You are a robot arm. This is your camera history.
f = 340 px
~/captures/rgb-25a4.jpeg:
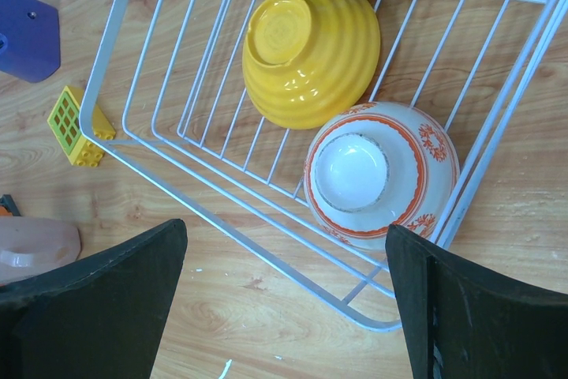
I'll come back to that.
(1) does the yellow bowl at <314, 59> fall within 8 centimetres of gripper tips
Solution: No.
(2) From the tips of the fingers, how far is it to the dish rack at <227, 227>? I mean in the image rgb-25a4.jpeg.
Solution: 7.6 centimetres.
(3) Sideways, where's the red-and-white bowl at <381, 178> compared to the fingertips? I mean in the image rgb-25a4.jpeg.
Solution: 5.4 centimetres right.
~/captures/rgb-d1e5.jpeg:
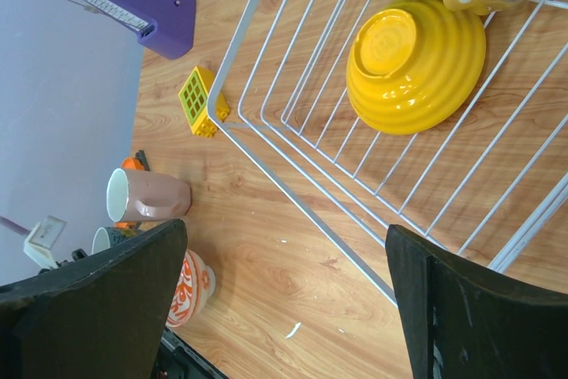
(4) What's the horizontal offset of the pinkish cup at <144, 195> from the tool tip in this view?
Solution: 22.1 centimetres left.
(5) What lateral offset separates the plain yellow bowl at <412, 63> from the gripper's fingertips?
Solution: 9.2 centimetres right.
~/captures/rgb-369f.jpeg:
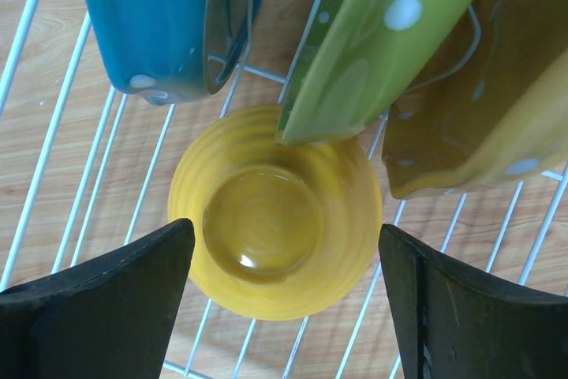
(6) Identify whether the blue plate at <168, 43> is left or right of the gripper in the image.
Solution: Left.
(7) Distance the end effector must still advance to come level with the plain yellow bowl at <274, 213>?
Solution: 0.6 centimetres.
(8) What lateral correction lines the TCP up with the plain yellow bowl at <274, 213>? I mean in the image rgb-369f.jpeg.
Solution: 0.4 centimetres left.
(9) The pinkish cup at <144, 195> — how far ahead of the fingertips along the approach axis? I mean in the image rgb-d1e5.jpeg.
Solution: 22.8 centimetres.
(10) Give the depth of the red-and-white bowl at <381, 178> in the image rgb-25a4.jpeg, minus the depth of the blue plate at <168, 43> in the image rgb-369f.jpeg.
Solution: 10.8 centimetres.
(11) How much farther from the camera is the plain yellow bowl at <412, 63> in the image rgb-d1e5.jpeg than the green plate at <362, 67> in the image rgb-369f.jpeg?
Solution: 18.3 centimetres.
